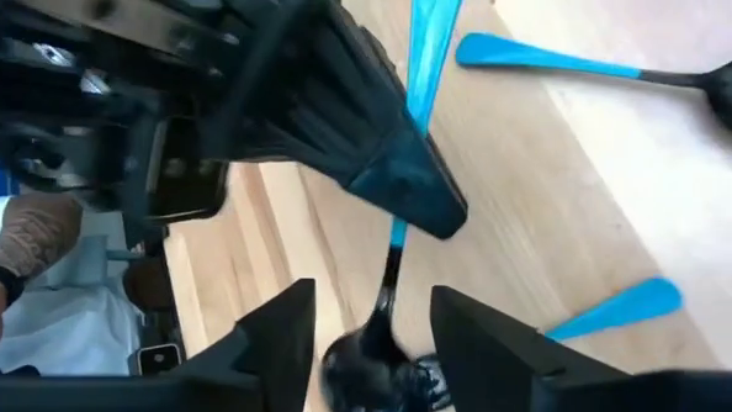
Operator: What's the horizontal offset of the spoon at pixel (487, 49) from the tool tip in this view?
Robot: From here, 0.084 m to the right.
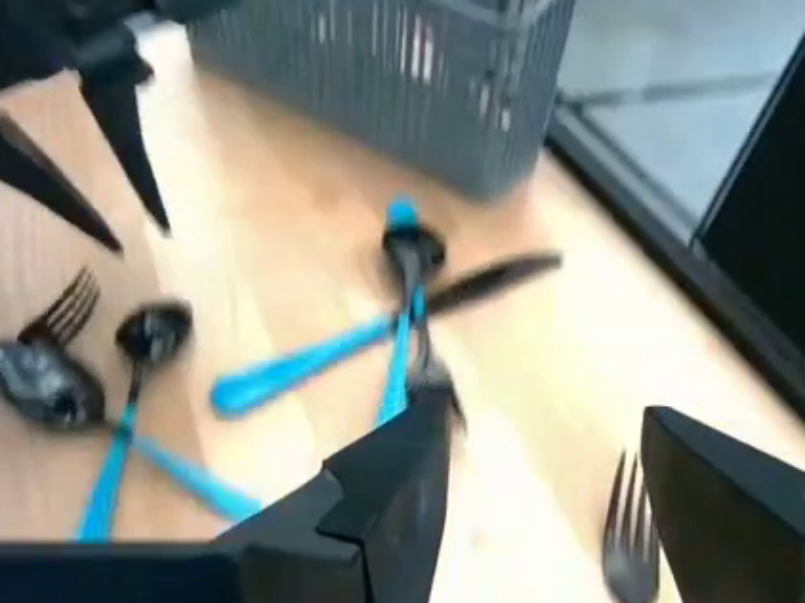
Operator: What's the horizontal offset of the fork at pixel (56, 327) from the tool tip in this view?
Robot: From here, 0.235 m to the left.
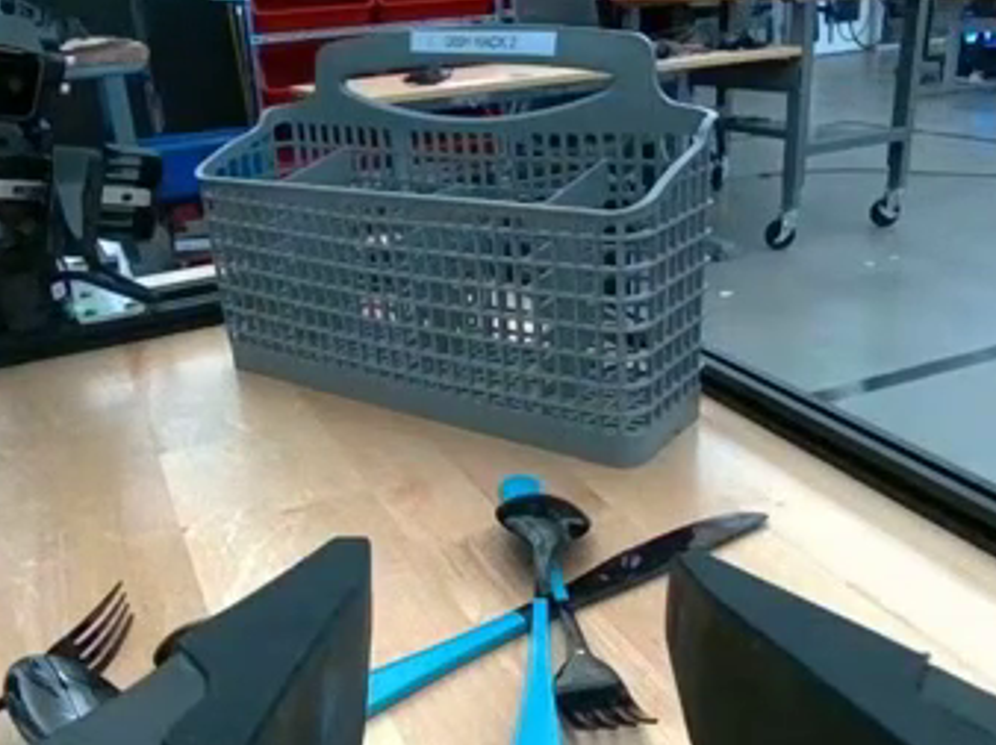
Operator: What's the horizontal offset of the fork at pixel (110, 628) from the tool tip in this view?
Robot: From here, 0.144 m to the left.
